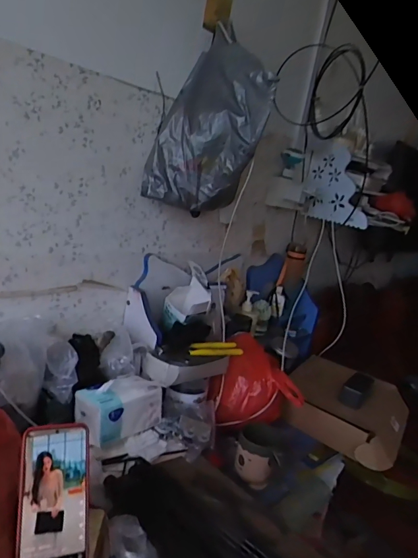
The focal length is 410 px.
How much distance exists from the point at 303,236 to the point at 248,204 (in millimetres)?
240

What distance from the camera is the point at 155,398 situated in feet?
2.681

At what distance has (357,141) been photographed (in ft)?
4.567

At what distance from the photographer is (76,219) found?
0.836m

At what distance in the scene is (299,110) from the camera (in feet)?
3.964

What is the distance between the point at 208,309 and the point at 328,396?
399mm

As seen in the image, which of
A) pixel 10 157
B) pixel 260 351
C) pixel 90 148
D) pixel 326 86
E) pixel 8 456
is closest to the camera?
pixel 8 456

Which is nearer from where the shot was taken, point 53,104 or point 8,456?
point 8,456

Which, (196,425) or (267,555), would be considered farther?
(196,425)

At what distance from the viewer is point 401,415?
3.672 feet

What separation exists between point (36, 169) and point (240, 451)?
670 mm

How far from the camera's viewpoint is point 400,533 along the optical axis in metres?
1.264

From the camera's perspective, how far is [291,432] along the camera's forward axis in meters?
1.077

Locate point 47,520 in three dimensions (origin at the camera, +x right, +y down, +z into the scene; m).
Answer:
(-0.188, 0.280, 0.476)

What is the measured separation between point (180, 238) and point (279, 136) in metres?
0.472

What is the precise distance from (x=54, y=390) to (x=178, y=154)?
0.531m

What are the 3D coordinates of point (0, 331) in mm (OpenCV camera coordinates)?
(-360, 90, 707)

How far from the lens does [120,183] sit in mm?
888

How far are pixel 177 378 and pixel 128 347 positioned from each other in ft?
0.391

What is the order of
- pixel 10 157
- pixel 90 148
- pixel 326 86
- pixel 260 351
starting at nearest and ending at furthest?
pixel 10 157 < pixel 90 148 < pixel 260 351 < pixel 326 86

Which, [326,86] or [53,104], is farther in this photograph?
[326,86]

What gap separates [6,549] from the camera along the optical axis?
45.3cm

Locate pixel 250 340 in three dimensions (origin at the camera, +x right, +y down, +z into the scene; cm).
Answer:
(10.4, 15.3, 101.8)
